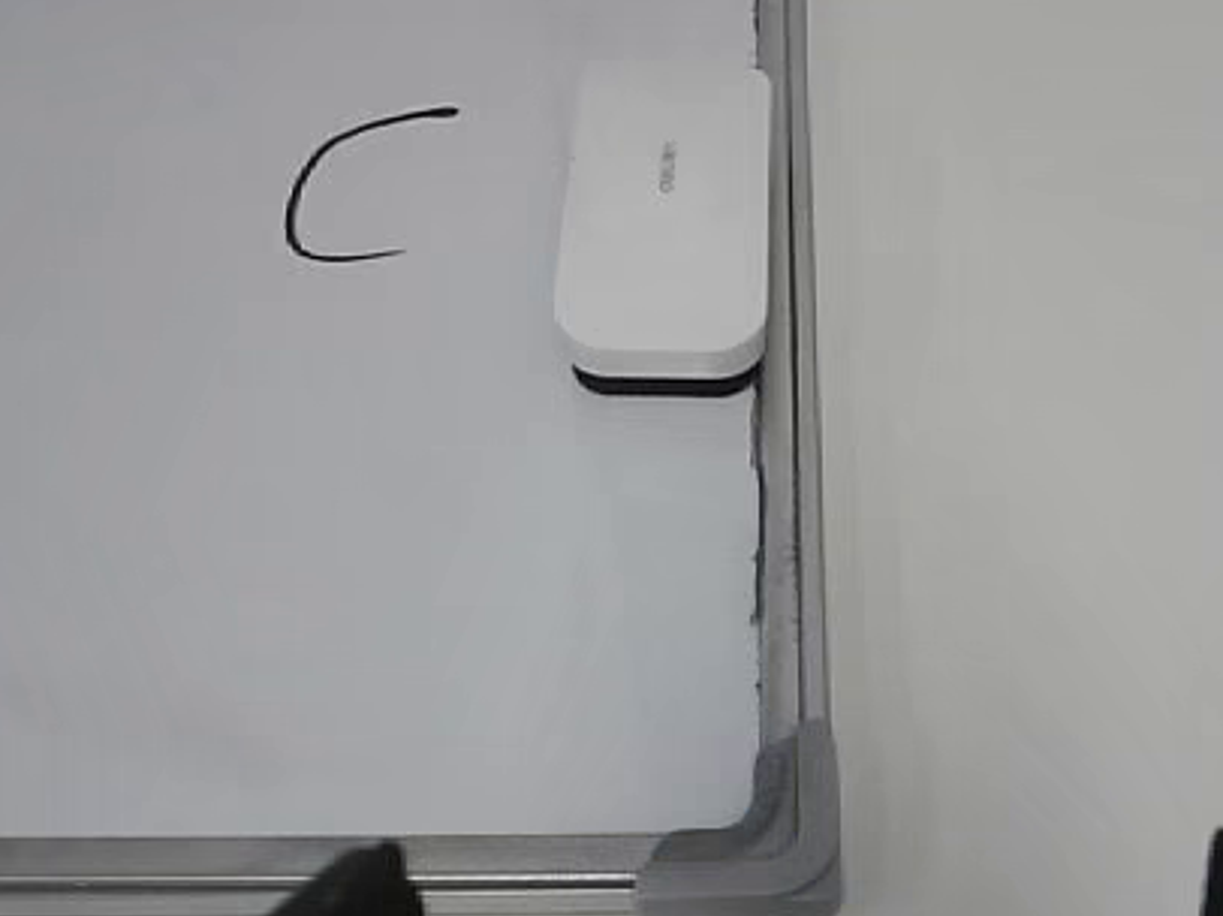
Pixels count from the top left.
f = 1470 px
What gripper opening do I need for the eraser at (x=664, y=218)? 6.1 cm
